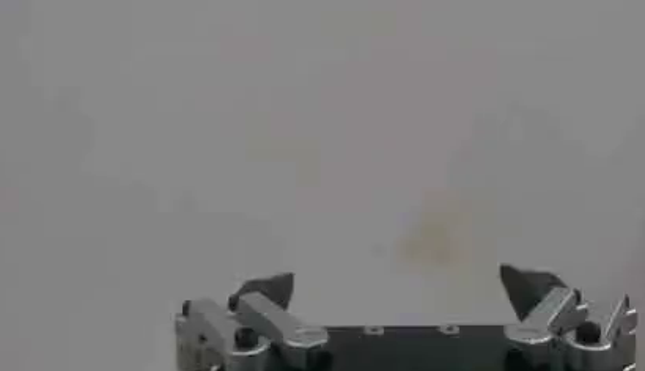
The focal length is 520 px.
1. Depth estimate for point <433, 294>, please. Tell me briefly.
Roughly 722 millimetres.
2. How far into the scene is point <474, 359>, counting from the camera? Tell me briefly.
I'd estimate 124 millimetres.
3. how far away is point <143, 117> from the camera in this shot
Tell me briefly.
The camera is 700 millimetres from point <143, 117>.
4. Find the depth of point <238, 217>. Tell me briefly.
Looks like 708 millimetres.
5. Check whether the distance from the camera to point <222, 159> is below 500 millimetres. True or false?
False
